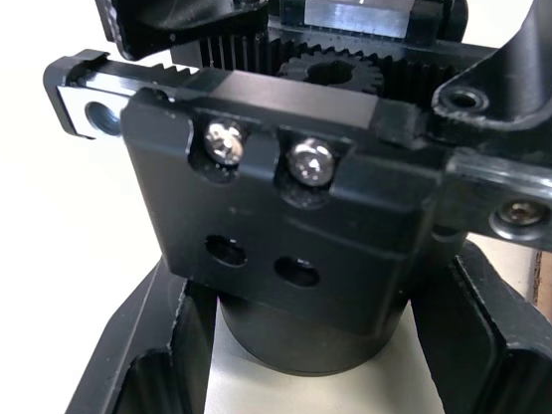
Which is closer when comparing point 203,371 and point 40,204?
point 203,371

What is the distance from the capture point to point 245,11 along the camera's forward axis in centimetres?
6.3

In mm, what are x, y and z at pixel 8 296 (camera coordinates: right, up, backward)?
(-71, -24, -104)

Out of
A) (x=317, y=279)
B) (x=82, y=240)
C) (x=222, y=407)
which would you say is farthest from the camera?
(x=82, y=240)

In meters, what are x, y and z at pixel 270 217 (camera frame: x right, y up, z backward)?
(-0.001, -0.001, -0.049)

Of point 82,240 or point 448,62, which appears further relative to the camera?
point 82,240

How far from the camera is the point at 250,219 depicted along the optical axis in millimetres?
50

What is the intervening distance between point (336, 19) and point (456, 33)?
22 millimetres

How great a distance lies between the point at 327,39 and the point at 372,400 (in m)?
0.075

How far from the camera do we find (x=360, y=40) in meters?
0.068

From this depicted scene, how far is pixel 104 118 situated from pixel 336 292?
44 millimetres

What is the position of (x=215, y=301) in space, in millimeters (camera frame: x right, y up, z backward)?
(-12, -19, -79)

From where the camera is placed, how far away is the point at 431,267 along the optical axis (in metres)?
0.062

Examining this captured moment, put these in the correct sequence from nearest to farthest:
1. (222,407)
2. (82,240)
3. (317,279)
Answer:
(317,279)
(222,407)
(82,240)

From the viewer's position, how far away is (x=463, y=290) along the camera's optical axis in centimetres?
6.4

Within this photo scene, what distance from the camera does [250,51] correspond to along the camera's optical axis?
0.068m

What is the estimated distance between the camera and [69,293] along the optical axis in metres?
0.104

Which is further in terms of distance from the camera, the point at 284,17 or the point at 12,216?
the point at 12,216

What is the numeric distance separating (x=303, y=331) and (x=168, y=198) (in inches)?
1.37

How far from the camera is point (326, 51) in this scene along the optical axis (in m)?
0.066

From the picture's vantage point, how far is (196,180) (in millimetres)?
49

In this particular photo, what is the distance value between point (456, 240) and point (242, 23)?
0.048m
